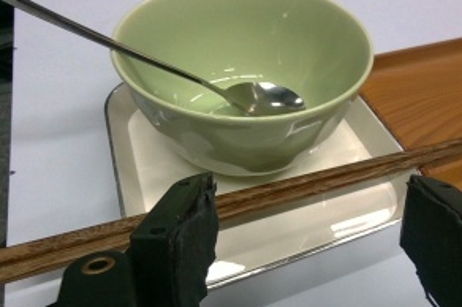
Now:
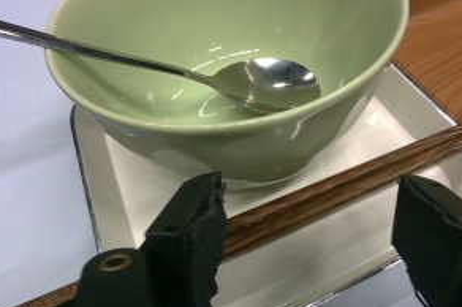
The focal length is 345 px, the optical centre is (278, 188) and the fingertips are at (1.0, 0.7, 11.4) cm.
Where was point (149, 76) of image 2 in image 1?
[176, 82]
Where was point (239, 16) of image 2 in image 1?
[251, 48]
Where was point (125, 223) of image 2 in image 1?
[139, 194]
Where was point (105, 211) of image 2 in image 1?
[127, 179]
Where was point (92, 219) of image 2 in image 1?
[117, 183]
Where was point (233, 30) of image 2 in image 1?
[245, 58]
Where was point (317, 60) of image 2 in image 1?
[306, 90]
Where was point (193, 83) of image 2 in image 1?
[209, 92]
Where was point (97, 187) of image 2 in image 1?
[121, 161]
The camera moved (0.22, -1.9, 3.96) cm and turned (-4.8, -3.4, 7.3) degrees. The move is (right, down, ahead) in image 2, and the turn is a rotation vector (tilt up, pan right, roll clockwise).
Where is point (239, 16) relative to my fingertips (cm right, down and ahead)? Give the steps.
Match in image 1: (251, 48)
Lens distortion: small, but there's too little parallax to triangulate reliably
Estimated depth: about 16.7 cm
Right of the camera = (x - centre x) * depth / focal length = (239 - 278) * 16.7 / 345 = -1.9 cm
Down from the camera = (y - centre y) * depth / focal length = (16 - 188) * 16.7 / 345 = -8.3 cm
Offset = (right, down, depth) - fingertips = (-1.9, -8.3, 16.7) - (1.0, 0.7, 11.4) = (-2.9, -9.0, 5.3) cm
Between the fingers? no
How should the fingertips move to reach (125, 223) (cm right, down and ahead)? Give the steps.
Match in image 1: (139, 194)
Lens distortion: small
Without the rotation = (139, 194) rotated by (4.8, 3.4, -7.3) degrees = (162, 181)
Shift in y = 181 - 223 = -42 px
Pixels from centre = 181 - 188 = -7 px
Depth = (focal length * move down - pixels from centre * move ahead) / shift = (345 * (-1.9) - (-7) * 3.96) / (-42) = (-655.5 - (-27.72)) / (-42) = -627.78 / (-42) = 14.9 cm
Right of the camera = (x - centre x) * depth / focal length = (125 - 278) * 14.9 / 345 = -6.6 cm
Down from the camera = (y - centre y) * depth / focal length = (223 - 188) * 14.9 / 345 = 1.5 cm
Offset = (right, down, depth) - fingertips = (-6.6, 1.5, 14.9) - (1.0, 0.7, 11.4) = (-7.6, 0.8, 3.5) cm
Between the fingers? no
